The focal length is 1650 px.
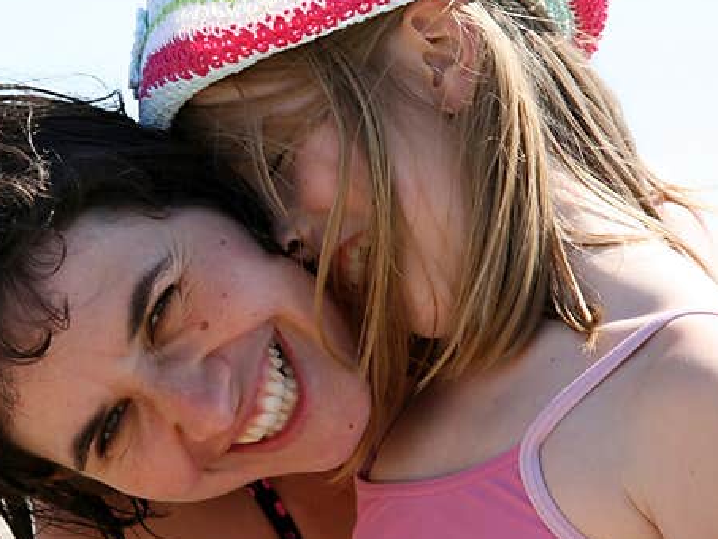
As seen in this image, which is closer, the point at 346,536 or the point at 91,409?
the point at 91,409

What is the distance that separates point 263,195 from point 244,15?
1.07ft

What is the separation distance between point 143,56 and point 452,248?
2.58 ft

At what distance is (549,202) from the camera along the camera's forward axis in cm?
288

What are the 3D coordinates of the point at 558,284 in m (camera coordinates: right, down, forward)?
(0.34, 0.03, 2.83)

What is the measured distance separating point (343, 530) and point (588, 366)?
0.99 metres

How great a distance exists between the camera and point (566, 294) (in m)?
2.80

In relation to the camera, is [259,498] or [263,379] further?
[259,498]

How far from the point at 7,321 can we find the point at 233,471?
0.49m

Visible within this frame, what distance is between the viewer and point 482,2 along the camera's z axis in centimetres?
304

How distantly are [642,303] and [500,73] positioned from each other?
51 centimetres

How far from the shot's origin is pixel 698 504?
8.02ft

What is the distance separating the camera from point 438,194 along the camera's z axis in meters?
2.90

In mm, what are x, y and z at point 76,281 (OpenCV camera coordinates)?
(-486, 20, 2830)

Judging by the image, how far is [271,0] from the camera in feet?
9.53

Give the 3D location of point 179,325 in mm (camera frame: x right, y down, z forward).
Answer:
(-309, 97, 2845)

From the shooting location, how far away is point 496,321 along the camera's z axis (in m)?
2.83

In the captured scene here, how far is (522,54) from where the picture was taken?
3.03m

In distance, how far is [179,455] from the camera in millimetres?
2899

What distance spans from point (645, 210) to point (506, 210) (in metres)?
0.40
